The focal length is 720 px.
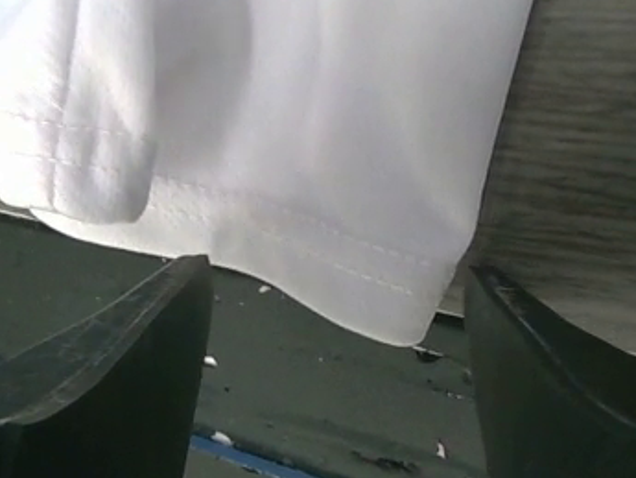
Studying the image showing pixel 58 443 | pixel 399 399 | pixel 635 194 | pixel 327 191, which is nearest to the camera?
pixel 58 443

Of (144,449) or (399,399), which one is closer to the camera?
(144,449)

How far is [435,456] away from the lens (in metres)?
0.177

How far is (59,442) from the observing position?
0.248 feet

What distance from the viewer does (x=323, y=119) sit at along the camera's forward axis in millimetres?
143

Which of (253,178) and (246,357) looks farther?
(246,357)

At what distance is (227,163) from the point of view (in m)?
0.156

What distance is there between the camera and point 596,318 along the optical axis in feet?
0.465

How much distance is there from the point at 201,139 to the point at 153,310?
52 millimetres

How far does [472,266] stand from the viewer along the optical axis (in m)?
0.143

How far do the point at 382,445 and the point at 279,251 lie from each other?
61mm

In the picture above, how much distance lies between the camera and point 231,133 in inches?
6.02

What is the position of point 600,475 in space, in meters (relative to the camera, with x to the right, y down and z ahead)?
(0.029, 0.024, 0.073)

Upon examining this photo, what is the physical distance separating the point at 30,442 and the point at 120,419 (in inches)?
1.04

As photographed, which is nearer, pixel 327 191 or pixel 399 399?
pixel 327 191

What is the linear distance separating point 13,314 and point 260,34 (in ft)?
0.474

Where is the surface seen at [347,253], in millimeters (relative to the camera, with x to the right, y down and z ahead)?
(6, 3, 152)

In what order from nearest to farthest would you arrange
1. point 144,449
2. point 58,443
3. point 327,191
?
1. point 58,443
2. point 144,449
3. point 327,191

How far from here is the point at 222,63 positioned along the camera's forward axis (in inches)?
5.73

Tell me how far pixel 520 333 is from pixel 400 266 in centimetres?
4.4

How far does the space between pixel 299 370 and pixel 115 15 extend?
0.101 metres

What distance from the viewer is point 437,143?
0.436 feet

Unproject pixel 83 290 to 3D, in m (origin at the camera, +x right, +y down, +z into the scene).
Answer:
(-0.068, 0.015, 0.216)
